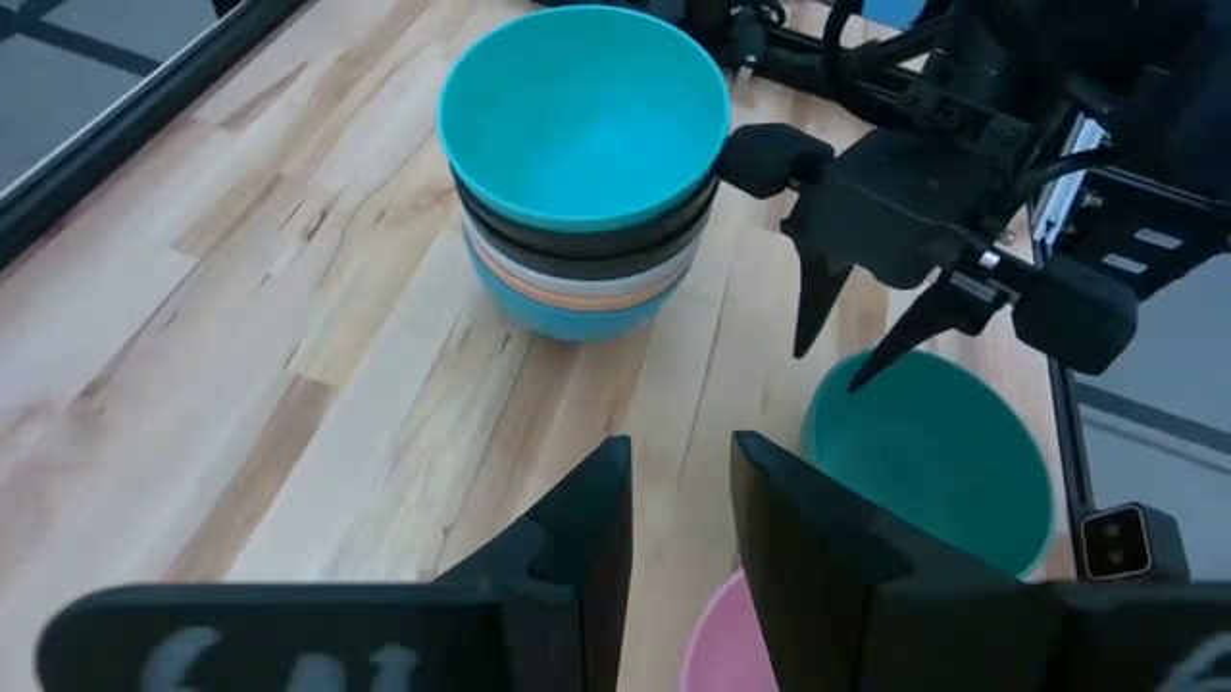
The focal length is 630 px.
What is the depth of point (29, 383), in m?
0.356
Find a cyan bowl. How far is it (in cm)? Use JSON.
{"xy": [920, 441], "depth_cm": 41.3}
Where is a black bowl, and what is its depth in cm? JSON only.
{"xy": [608, 243], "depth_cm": 30.0}
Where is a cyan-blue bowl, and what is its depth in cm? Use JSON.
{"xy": [583, 98], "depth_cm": 35.9}
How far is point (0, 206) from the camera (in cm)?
39.5
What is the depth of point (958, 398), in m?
0.396
